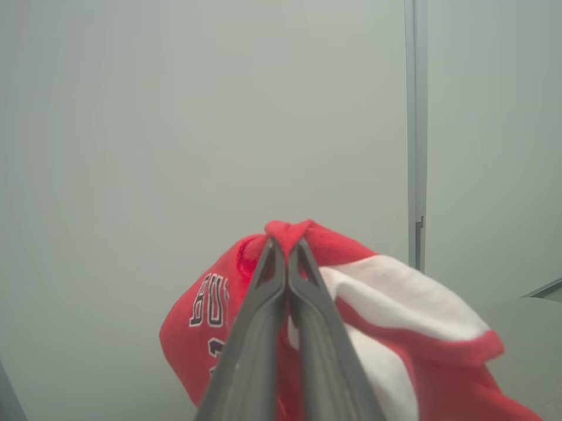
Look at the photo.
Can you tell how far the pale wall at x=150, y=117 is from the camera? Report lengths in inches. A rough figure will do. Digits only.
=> 18
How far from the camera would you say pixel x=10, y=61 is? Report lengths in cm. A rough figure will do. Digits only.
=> 38
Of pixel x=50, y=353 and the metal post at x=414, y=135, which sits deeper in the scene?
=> metal post at x=414, y=135
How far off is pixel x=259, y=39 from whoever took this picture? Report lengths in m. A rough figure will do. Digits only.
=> 0.51
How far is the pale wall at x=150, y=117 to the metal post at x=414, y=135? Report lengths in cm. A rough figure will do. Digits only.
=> 59
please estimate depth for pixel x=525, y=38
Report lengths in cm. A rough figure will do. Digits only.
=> 78
